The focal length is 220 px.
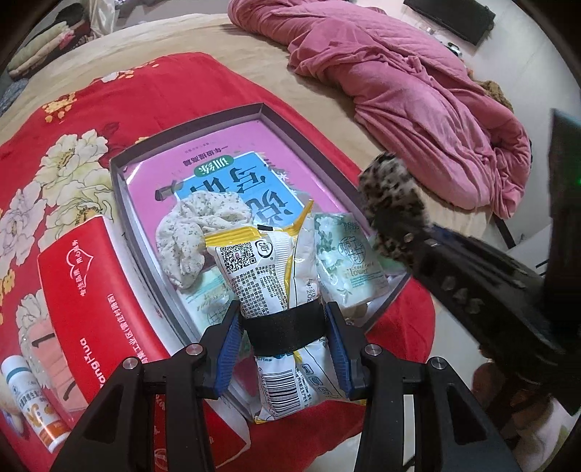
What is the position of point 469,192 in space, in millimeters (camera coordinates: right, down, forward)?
(368, -112, 329)

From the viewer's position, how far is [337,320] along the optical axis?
9.8 centimetres

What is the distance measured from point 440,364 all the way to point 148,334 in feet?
0.454

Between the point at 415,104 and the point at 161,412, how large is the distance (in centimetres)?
49.1

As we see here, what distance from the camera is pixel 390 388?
5.4 centimetres

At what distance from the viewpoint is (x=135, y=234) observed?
0.596 ft

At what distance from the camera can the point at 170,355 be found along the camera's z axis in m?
0.101

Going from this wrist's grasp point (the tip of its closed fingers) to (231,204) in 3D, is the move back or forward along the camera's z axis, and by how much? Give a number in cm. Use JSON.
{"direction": "forward", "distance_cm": 5.8}

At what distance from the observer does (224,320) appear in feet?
0.314

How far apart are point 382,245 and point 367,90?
0.355 m

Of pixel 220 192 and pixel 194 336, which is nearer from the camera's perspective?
pixel 194 336

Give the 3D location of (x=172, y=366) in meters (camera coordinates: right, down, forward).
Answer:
(-0.040, 0.041, 0.063)

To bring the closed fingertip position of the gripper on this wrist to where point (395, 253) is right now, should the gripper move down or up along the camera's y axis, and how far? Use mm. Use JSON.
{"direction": "up", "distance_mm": 31}

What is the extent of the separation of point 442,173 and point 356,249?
0.958 ft

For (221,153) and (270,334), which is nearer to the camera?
(270,334)

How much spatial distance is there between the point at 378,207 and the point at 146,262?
0.194 metres

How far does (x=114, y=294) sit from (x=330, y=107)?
1.539 ft

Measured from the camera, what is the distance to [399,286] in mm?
210

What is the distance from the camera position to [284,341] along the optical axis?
9.2cm

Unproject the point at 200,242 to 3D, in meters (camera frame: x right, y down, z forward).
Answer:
(-0.061, -0.004, 0.151)

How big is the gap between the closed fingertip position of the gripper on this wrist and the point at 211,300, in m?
0.066

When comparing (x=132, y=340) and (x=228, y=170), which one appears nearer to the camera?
(x=132, y=340)

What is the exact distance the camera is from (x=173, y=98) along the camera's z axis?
28.9 centimetres

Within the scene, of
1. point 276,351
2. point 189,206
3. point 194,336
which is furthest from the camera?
point 189,206

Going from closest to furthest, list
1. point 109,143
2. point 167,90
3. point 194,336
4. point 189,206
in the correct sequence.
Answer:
point 194,336
point 189,206
point 109,143
point 167,90

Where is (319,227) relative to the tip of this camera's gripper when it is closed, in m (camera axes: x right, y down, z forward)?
(0.025, -0.051, 0.037)

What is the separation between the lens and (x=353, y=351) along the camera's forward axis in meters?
0.077
